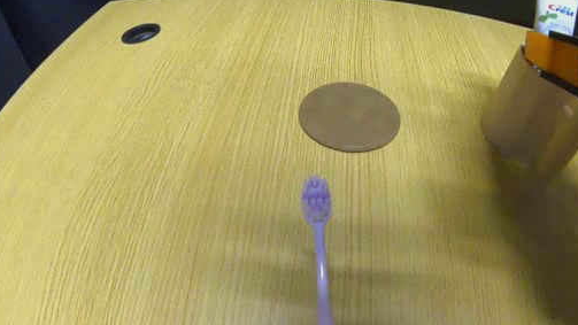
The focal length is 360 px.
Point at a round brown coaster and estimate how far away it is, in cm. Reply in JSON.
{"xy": [349, 116], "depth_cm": 30.6}
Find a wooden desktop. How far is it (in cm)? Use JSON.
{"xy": [83, 234], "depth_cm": 21.2}
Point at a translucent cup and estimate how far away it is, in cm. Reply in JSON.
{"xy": [533, 120], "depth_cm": 26.1}
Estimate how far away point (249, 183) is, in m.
0.254
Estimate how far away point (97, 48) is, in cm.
34.2
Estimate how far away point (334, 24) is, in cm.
40.7
